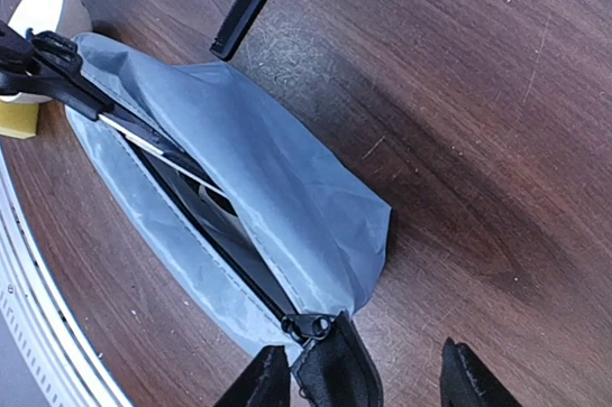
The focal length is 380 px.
Supposing the image were spun a quarter turn twice, would the scissors lie to the left or right of the grey pouch?
right
Sweeping the scissors farther from the grey pouch: fingers go on which side of the scissors, right or left, in the camera view?
right
